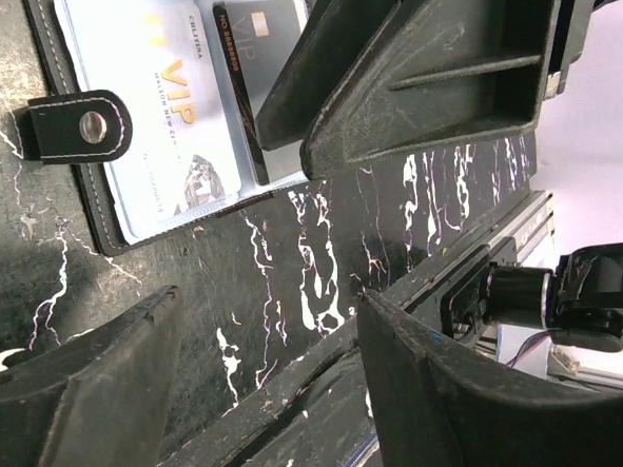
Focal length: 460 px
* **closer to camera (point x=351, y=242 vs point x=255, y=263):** point x=255, y=263
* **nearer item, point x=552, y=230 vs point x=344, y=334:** point x=344, y=334
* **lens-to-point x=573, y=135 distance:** 26 inches
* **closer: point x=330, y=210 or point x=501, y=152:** point x=330, y=210
